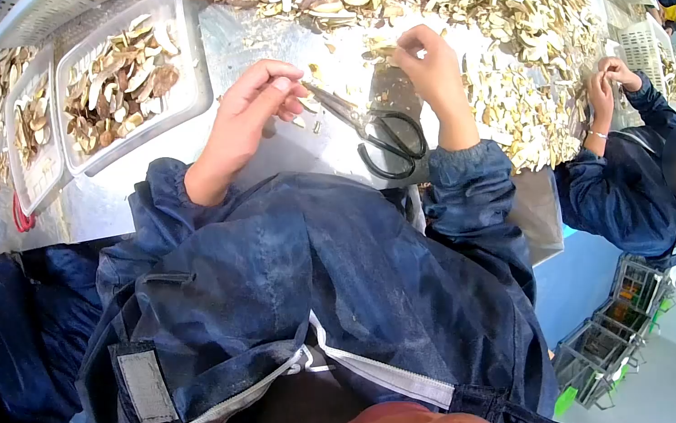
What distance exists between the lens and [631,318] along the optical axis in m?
1.650

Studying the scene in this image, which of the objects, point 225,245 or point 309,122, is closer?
point 225,245

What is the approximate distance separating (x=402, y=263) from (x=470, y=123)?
202mm

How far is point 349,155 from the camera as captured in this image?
0.392 m

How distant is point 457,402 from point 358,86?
38.3cm

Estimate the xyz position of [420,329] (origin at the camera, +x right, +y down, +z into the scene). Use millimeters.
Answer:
(55, 84, 177)

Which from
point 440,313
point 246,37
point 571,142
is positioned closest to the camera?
point 440,313

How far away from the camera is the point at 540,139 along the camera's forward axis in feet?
1.470

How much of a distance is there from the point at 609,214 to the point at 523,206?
327 mm

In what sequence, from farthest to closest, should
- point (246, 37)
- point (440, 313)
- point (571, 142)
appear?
1. point (571, 142)
2. point (246, 37)
3. point (440, 313)

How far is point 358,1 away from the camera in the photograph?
0.305m

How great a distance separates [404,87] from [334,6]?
0.163 metres

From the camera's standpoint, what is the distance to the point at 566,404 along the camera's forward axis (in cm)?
147.4

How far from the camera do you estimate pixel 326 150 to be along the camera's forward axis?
38.6cm

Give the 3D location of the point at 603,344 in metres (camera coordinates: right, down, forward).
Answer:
(2.770, 1.553, 1.716)

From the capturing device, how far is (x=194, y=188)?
0.864 feet

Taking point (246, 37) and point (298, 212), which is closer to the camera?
point (298, 212)

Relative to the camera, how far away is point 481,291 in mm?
221

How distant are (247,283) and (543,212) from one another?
0.843m

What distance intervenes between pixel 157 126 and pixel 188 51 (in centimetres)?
11.3

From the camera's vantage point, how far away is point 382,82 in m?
0.374

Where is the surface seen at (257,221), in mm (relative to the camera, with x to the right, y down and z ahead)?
(-60, 8, 204)
